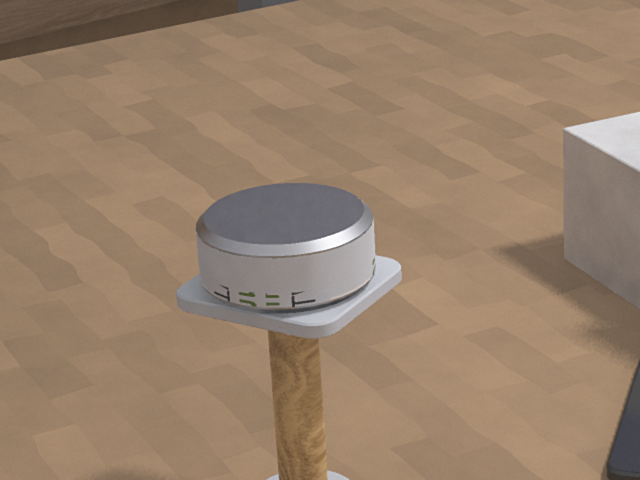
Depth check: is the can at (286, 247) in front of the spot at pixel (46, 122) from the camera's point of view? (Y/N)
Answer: Y
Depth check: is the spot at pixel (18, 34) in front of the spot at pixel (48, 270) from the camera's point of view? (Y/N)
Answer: N
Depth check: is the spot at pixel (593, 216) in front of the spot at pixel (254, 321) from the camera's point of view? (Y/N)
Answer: N
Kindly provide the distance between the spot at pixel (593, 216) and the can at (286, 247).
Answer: Approximately 0.374m
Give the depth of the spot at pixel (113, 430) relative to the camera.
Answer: Approximately 1.048m
